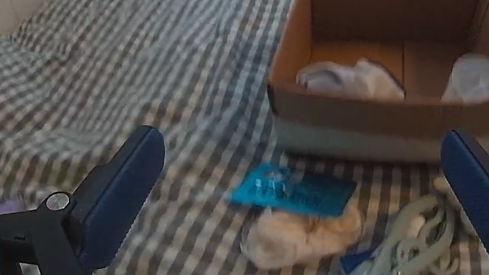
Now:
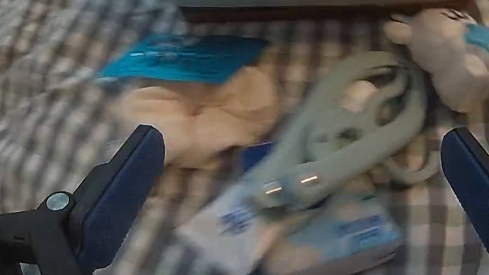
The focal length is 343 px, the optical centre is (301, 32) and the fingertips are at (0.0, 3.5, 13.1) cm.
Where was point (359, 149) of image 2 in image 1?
[418, 259]
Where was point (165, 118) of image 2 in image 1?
[295, 236]
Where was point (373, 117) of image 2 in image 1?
[424, 239]
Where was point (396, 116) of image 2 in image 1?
[437, 239]
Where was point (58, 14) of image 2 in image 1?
[169, 128]
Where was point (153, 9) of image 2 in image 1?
[260, 141]
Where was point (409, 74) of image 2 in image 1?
[445, 211]
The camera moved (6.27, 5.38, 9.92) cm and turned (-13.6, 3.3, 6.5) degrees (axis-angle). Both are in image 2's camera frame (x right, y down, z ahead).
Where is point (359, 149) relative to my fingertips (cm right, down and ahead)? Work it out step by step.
Match in image 1: (418, 259)
Lens distortion: too large to triangulate
Depth by eye ≈ 13.6 cm
Right of the camera ≈ 2.4 cm
Down from the camera ≈ 4.9 cm
Offset = (right, down, depth) - fingertips = (2.4, 4.9, 13.6) - (0.0, 3.5, 13.1) = (2.4, 1.4, 0.5) cm
If I closed now, would that point be between the fingertips? maybe
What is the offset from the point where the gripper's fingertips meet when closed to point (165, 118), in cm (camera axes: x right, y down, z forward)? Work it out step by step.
Match in image 1: (295, 236)
Lens distortion: too large to triangulate
Depth by eye ≈ 15.5 cm
Right of the camera ≈ -6.6 cm
Down from the camera ≈ 4.2 cm
Offset = (right, down, depth) - fingertips = (-6.6, 4.2, 15.5) - (0.0, 3.5, 13.1) = (-6.6, 0.7, 2.4) cm
If I closed now, would that point be between the fingertips? no
